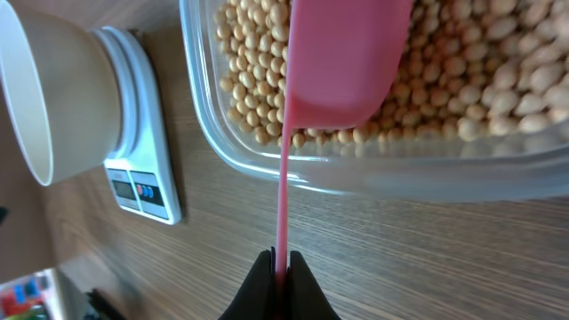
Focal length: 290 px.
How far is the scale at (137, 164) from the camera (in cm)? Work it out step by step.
Physical size ≈ 21.2 cm
Opposite edges: (112, 28), (147, 217)
Size in the image = √((147 - 112)² + (217 - 28)²) = 192 px
Distance = focal length × physical size / size in the image = 290 × 21.2 / 192 = 32.0 cm
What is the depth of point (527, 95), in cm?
8.5
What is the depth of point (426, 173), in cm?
8.6
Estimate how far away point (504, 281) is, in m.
0.13
